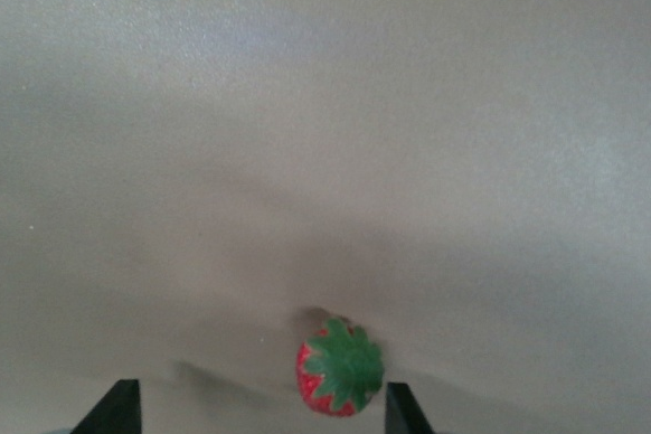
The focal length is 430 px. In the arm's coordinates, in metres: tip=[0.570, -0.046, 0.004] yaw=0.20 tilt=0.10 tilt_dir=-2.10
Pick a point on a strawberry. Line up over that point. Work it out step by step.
Strawberry: pixel (339, 362)
Where the gripper would land: (270, 380)
Error right in the picture ≈ 0.026 m
Error up in the picture ≈ 0.022 m
Picture right, in the arm's axes = (cos(yaw), sin(yaw)) = (cos(0.20), sin(0.20)) = (0.980, 0.199)
Picture up, in the arm's axes = (-sin(yaw), cos(yaw)) = (-0.199, 0.980)
Move = error right × picture right + error up × picture up = 0.026 × (0.980, 0.199) + 0.022 × (-0.199, 0.980) = (0.021, 0.027) m
Target = tip + move = (0.570, -0.046) + (0.021, 0.027) = (0.591, -0.019) m
Distance to move = √(0.021² + 0.027²) = 0.034 m
Already lined up (within 0.02 m)? 0.034 ≥ 0.02, so no
